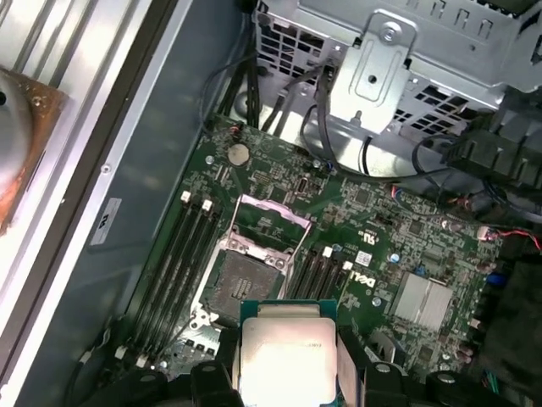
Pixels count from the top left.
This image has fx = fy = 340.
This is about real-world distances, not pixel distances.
**Between the point at (467, 372) and the point at (342, 226), how far is it?**
I get 0.174 meters.

**Any idea how far the cpu at pixel (286, 348) is from the point at (46, 137)? It may not be in the frame, in which case answer 'None'.**
I'd say 0.320 meters.

**Which is the far one, the point at (146, 148) or the point at (504, 93)?**
I'd go with the point at (504, 93).

